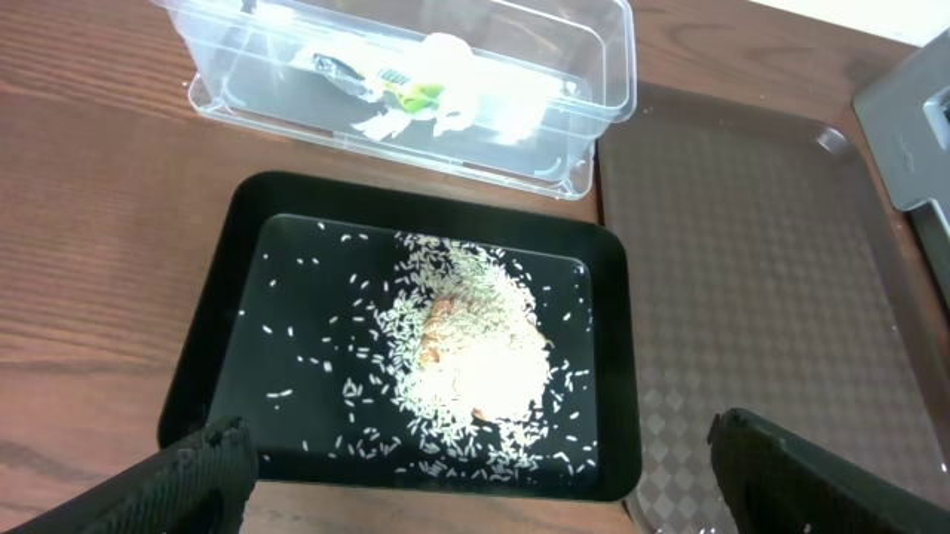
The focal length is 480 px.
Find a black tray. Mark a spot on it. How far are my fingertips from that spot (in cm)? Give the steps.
Where the fingertips would meet: pixel (473, 438), depth ≈ 9.5 cm
Black tray: pixel (294, 212), depth ≈ 34.6 cm
Ahead = object depth - fingertip depth = 34.6 - 9.5 = 25.1 cm
Right of the fingertips ≈ -13.1 cm
Down from the fingertips ≈ -7.4 cm
Distance = √(ahead² + right² + down²) = √(25.1² + (-13.1)² + (-7.4)²) = 29.3 cm
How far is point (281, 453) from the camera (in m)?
0.285
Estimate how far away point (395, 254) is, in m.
0.353
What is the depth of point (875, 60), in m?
0.601
